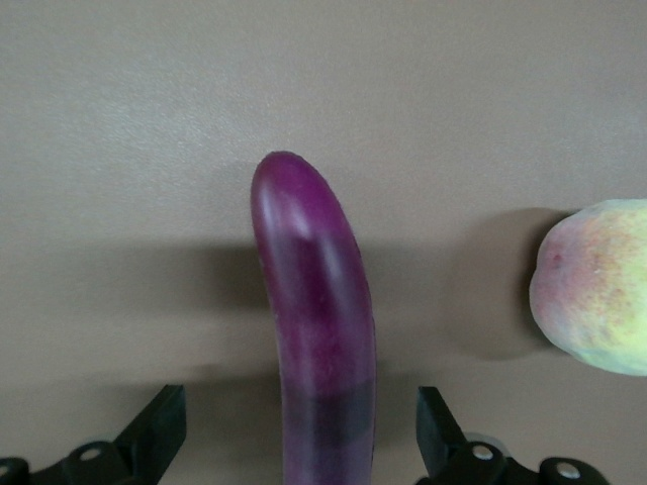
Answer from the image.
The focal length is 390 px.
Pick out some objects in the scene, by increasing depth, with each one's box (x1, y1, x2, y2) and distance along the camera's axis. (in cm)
- purple eggplant: [251, 153, 376, 485]; 14.3 cm
- peach: [530, 199, 647, 376]; 15.3 cm

